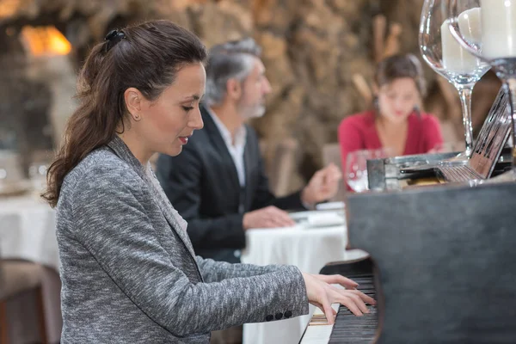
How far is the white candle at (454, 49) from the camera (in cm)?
349.2
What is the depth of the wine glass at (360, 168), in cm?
437.8
